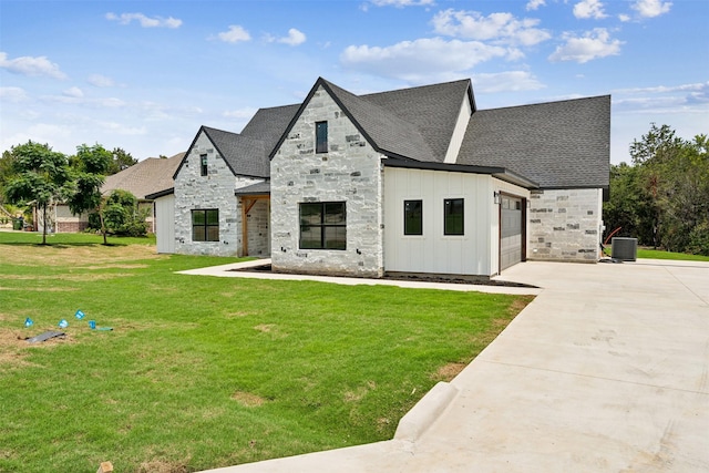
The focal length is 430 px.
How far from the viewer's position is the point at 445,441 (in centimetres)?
358

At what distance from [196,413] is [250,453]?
0.99m

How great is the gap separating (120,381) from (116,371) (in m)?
0.41

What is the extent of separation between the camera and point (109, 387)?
4.83 m

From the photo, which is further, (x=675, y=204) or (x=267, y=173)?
(x=675, y=204)

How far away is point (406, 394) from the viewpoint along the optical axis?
4.62m

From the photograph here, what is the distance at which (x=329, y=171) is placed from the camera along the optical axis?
1449 cm

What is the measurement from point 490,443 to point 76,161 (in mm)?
31643

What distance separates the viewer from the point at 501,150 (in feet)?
66.0

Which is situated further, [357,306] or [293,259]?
[293,259]

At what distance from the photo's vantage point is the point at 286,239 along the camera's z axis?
15594mm

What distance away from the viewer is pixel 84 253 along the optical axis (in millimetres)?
21234

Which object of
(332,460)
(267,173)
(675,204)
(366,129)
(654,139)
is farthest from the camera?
(654,139)

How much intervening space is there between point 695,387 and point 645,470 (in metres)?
2.29

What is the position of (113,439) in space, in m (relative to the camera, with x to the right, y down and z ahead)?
(-2.07, 1.74, 3.68)

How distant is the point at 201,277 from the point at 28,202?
1500cm

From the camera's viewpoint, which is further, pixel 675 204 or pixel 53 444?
pixel 675 204

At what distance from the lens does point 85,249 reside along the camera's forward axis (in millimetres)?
22219

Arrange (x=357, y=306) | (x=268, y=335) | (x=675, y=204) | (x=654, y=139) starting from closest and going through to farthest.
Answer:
(x=268, y=335) → (x=357, y=306) → (x=675, y=204) → (x=654, y=139)

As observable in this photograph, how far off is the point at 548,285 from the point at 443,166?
14.6 feet

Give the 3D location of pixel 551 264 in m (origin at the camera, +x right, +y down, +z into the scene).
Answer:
(7.85, 1.11, 17.06)

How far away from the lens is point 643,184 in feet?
98.5

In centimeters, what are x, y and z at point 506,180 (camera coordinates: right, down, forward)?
(501, -186, 1406)
